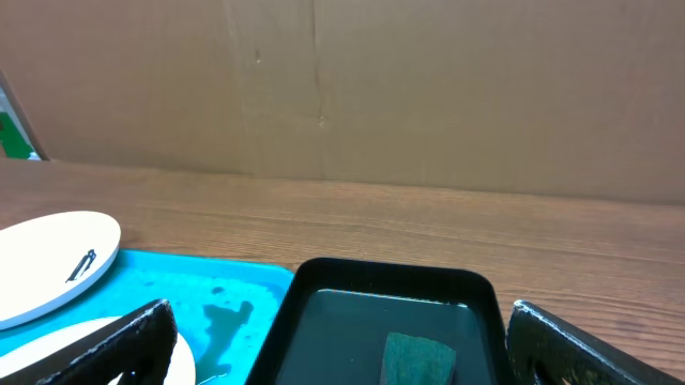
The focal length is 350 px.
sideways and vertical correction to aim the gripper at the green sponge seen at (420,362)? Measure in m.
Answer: Right 0.060 meters; down 0.156 meters
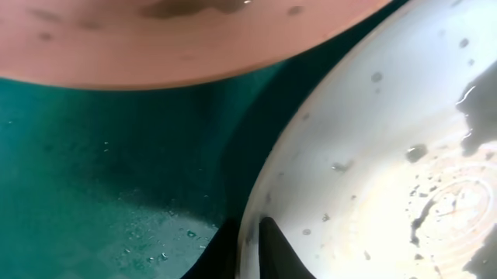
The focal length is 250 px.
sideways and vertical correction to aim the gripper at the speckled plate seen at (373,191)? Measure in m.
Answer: Right 0.051 meters; up 0.010 meters
